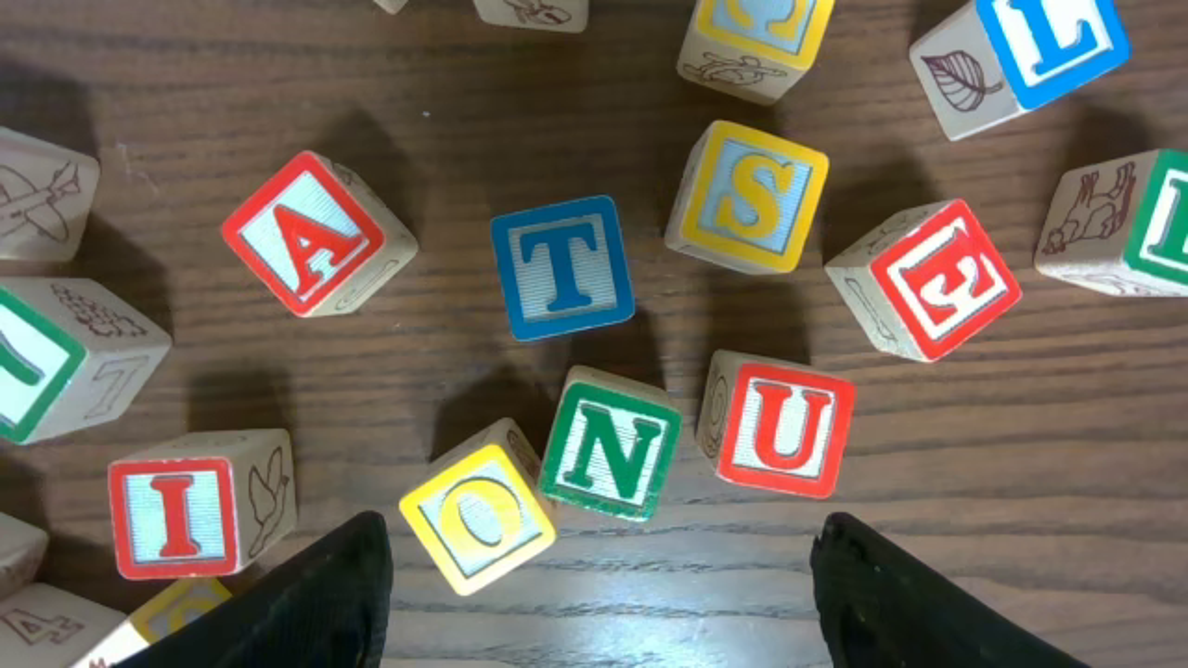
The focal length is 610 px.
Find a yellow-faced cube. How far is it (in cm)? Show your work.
Pixel: (752, 184)
Edges: (684, 179), (811, 222)
Size in the image = sqrt((811 - 684)^2 + (222 - 179)^2) = 134 px
Actual size ≈ 3.2 cm
Depth = focal length * actual size / size in the image = 610 * 3.2 / 134 = 14.6 cm
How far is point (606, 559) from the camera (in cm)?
18.0
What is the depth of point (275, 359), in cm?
17.3
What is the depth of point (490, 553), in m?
0.148
